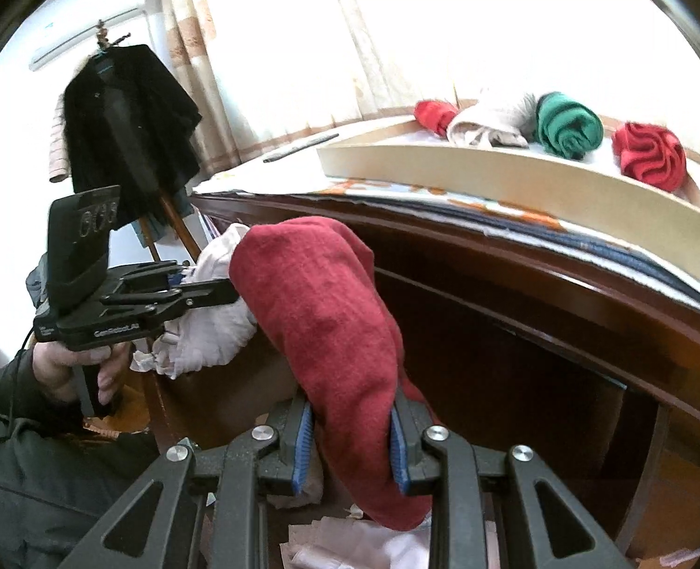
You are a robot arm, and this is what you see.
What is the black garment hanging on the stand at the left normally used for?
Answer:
It is normally worn over other clothes to keep a person warm.
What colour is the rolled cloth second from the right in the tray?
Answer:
It is green.
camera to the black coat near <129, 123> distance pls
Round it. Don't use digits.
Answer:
Seventy-four centimetres.
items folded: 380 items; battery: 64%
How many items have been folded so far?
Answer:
380 items have been folded.
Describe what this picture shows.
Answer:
Two grippers, one of them held by a person's hand, are holding a piece of cloth in front of a dark wooden piece of furniture, with rolled cloths in a shallow tray on top.
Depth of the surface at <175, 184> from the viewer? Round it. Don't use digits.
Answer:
One hundred one centimetres.
